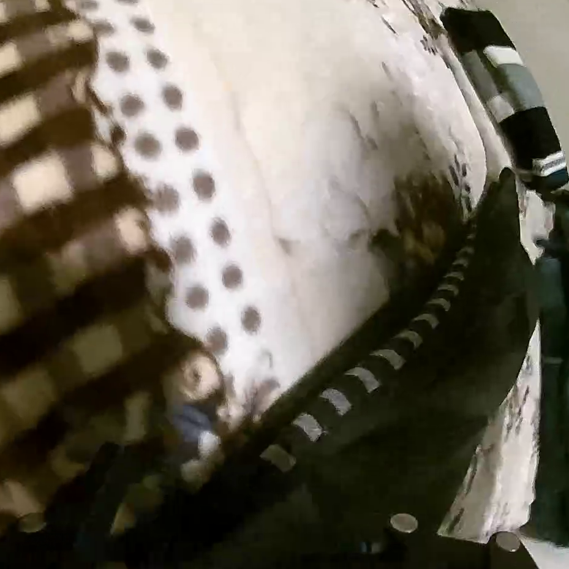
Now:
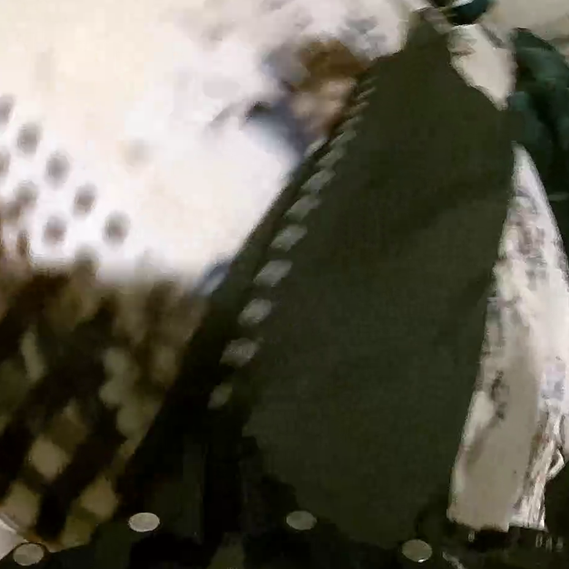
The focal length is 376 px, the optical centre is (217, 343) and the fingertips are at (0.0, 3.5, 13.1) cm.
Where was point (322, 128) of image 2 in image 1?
[416, 270]
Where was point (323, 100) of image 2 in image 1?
[421, 244]
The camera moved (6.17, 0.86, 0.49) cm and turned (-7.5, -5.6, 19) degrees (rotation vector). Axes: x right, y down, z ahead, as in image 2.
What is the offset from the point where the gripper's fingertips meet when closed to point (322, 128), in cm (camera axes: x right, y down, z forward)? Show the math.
Match in image 1: (416, 270)
Lens distortion: too large to triangulate
Depth ≈ 19.4 cm
Right of the camera ≈ 6.4 cm
Down from the camera ≈ -13.0 cm
Offset = (right, down, depth) − fingertips = (6.4, -13.0, 19.4) − (0.0, 3.5, 13.1) = (6.4, -16.5, 6.3) cm
Between the fingers? no
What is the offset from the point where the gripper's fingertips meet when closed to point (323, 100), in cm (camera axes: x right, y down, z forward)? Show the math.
Match in image 1: (421, 244)
Lens distortion: too large to triangulate
Depth ≈ 19.6 cm
Right of the camera ≈ 6.8 cm
Down from the camera ≈ -15.4 cm
Offset = (right, down, depth) − fingertips = (6.8, -15.4, 19.6) − (0.0, 3.5, 13.1) = (6.8, -18.9, 6.5) cm
Between the fingers? no
